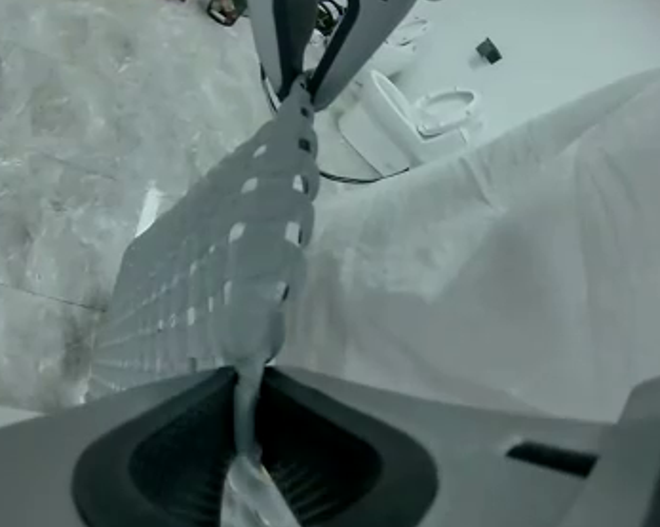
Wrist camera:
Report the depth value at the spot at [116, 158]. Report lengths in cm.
approximately 71.0 centimeters
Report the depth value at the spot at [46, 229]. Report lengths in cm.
approximately 52.1 centimeters
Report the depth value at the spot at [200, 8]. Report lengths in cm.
approximately 119.1 centimeters
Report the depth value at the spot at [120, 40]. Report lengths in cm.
approximately 77.8 centimeters
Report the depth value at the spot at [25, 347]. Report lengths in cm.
approximately 43.7 centimeters
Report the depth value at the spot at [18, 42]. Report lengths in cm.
approximately 44.4 centimeters
